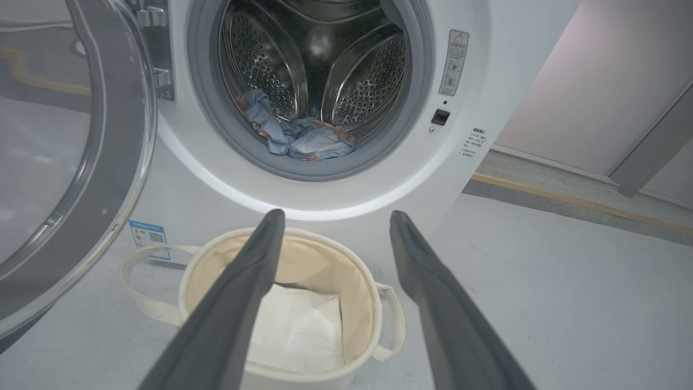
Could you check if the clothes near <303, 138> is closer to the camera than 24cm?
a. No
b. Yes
a. No

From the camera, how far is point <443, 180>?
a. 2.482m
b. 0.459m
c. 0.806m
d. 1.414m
b. 0.459m

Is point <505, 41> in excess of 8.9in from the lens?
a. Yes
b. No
a. Yes

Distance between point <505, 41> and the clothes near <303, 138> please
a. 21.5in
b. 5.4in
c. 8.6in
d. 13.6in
d. 13.6in

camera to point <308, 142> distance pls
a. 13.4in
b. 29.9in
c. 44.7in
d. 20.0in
d. 20.0in

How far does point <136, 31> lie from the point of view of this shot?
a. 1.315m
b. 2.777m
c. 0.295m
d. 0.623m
c. 0.295m

